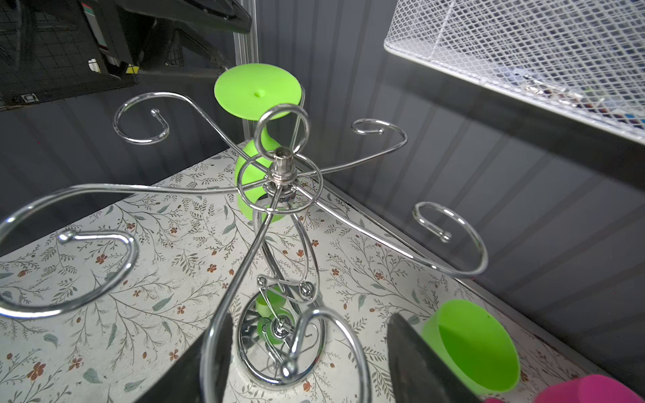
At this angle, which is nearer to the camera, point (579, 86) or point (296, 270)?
point (579, 86)

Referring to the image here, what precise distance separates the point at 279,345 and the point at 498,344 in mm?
286

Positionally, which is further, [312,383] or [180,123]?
[180,123]

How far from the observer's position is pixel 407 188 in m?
0.505

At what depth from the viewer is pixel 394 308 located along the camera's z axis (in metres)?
0.425

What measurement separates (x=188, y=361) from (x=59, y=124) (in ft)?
1.915

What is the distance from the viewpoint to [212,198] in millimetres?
555

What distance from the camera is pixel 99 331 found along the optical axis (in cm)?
35.7

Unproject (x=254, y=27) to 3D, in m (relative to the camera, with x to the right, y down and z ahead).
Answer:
(-0.142, -0.402, 0.575)

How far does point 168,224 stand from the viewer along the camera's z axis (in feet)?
1.633

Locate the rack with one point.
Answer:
(281,164)

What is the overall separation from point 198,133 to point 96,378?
1.709 feet

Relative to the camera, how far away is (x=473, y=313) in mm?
274

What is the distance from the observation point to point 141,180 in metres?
0.585

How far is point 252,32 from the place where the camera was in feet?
1.906

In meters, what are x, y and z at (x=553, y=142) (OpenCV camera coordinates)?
(0.338, -0.070, 0.314)

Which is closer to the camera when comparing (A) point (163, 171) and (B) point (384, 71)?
(B) point (384, 71)

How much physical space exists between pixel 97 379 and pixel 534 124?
2.304 ft
